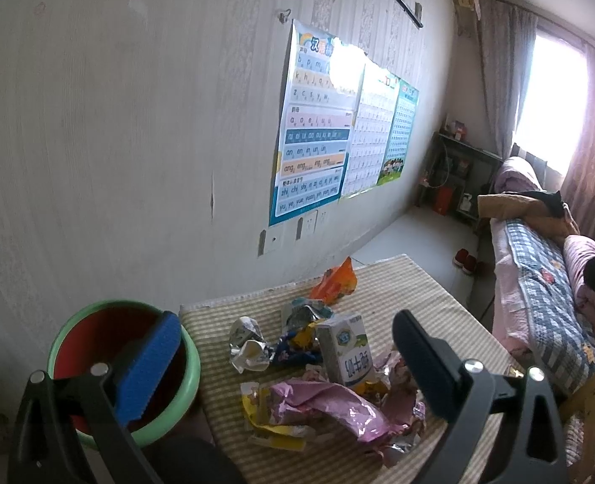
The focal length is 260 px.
What is the Euclidean distance between the white milk carton at x=347, y=348 and the spot at pixel x=159, y=56 (cm)? Use a full sentence.
Going straight from the white milk carton at x=347, y=348 to the spot at pixel x=159, y=56 covers 53.2 centimetres.
Find a pink foil wrapper. Give the pixel, then the depth in cm.
x=332, y=409, 21.7 centimetres
